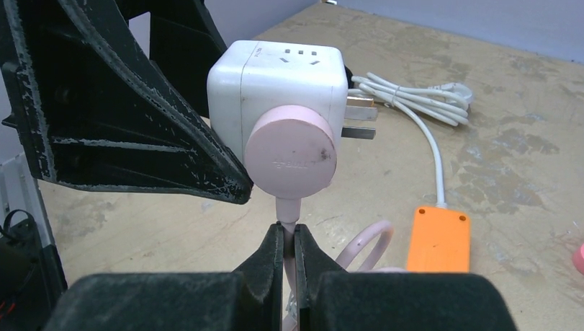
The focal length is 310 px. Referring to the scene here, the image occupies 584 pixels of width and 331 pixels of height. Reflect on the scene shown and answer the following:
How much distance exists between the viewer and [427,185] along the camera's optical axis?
1.174 feet

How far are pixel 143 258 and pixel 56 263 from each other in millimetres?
122

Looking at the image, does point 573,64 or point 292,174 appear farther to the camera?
point 573,64

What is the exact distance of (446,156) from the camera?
0.381 meters

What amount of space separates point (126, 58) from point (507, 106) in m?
0.468

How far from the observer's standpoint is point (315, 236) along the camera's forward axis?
344 mm

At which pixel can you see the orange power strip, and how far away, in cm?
[437, 239], 28.2 cm

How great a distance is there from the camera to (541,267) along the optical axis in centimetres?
27.6

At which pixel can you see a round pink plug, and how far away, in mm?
(291,157), 114 mm

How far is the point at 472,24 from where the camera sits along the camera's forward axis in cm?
55.9

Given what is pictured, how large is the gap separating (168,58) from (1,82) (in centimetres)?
52.3

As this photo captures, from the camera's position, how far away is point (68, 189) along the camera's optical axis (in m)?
0.483

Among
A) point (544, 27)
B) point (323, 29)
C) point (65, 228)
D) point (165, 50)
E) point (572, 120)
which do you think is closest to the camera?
point (165, 50)

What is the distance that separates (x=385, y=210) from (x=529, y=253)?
0.448 ft

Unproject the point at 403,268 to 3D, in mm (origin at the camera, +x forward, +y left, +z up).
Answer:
(299, -108, -100)

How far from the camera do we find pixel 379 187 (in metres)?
0.369

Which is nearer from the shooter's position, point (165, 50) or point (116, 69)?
point (116, 69)

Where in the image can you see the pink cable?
(289,210)

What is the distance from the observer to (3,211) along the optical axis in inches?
18.75

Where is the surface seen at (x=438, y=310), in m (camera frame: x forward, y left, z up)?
(0.031, -0.015, -0.015)
